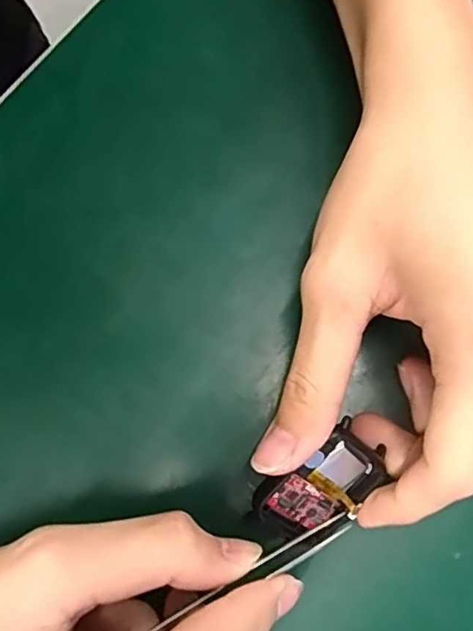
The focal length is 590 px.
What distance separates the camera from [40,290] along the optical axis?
24.2 centimetres

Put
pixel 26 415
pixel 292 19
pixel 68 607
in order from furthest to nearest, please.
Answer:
pixel 292 19
pixel 26 415
pixel 68 607

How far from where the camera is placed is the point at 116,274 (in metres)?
0.24

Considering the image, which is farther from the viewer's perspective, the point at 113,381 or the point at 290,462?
the point at 113,381

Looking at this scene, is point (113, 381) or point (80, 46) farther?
point (80, 46)

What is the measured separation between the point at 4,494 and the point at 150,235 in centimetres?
11.4

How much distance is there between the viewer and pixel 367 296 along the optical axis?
0.605ft

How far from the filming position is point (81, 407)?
23.0 centimetres

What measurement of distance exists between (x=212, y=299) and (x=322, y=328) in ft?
0.21

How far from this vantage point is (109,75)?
0.26 metres

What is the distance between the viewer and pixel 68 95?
0.856ft

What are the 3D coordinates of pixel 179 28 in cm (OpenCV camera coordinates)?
(-2.6, -13.0, 27.0)

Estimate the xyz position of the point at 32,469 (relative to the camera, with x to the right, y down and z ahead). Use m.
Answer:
(-0.076, 0.058, 0.224)

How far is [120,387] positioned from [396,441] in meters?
0.11

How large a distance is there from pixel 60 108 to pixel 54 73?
2.0 cm

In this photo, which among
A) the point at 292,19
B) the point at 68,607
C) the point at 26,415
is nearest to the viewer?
the point at 68,607

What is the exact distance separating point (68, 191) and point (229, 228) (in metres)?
0.07

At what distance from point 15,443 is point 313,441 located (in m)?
0.12

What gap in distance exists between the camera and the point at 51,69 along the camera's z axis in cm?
26.8

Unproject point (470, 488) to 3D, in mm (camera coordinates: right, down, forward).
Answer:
(70, 52, 171)

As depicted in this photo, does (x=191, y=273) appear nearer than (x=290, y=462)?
No

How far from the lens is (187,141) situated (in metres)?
0.25

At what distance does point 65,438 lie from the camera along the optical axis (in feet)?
0.74
